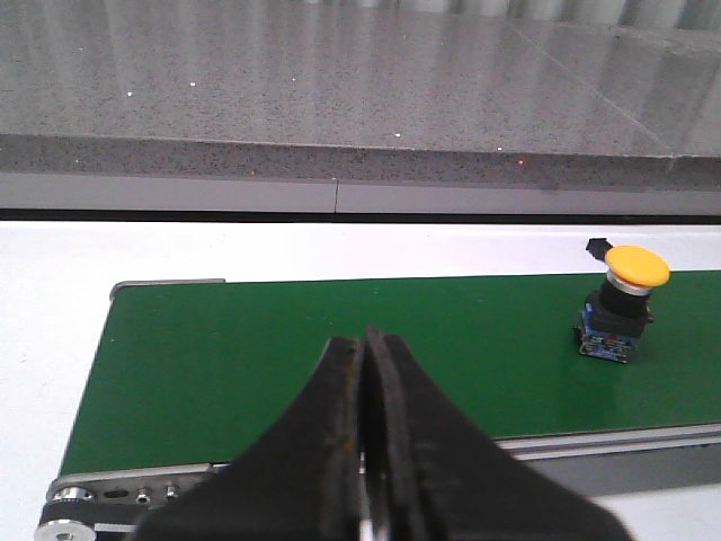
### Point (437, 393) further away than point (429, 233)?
No

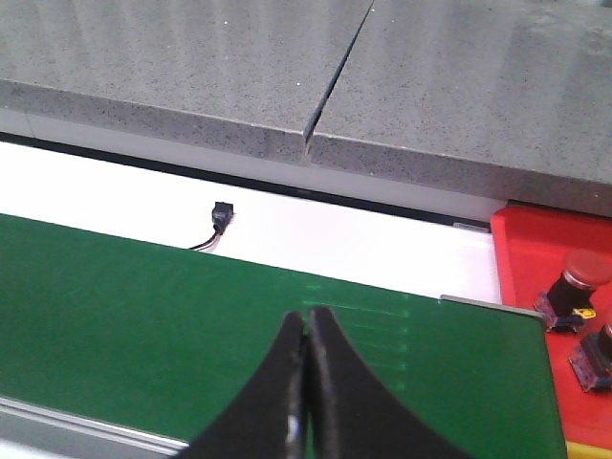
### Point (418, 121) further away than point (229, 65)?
No

